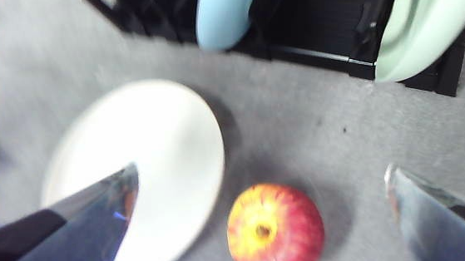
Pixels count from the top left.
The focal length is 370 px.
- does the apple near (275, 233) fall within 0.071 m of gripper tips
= No.
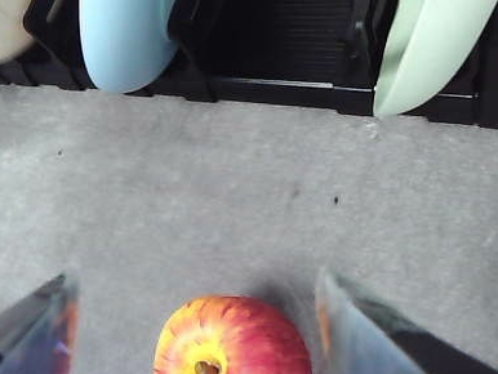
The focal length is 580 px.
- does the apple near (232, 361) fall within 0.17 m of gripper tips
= Yes.
